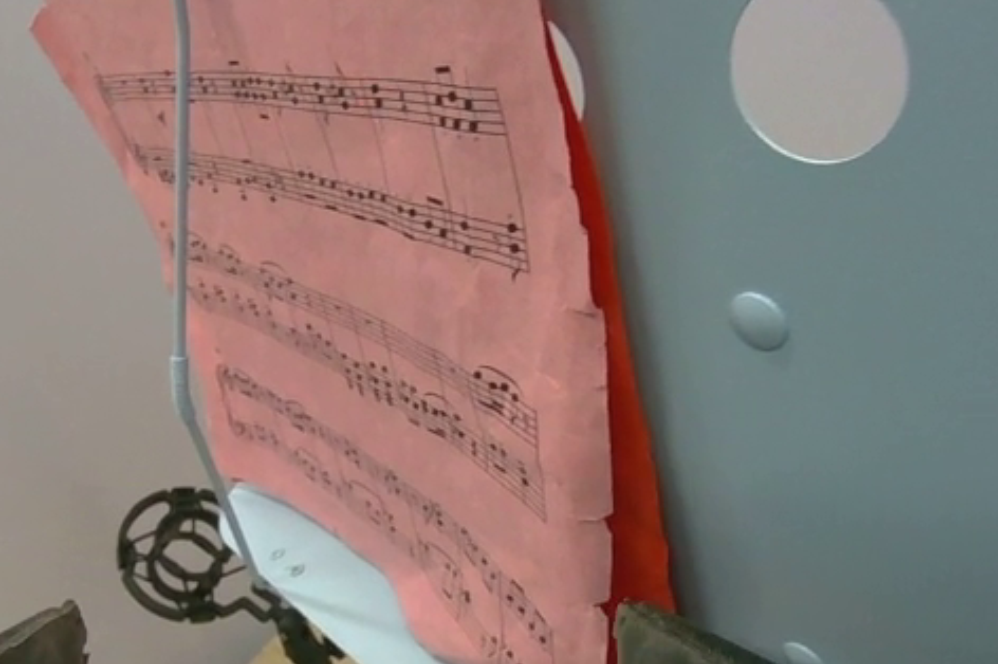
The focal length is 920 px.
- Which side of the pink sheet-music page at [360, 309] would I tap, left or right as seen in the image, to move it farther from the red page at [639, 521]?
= right
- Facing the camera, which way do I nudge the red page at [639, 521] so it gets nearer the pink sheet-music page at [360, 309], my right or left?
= right
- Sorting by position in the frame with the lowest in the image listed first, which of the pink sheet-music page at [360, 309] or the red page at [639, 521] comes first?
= the red page
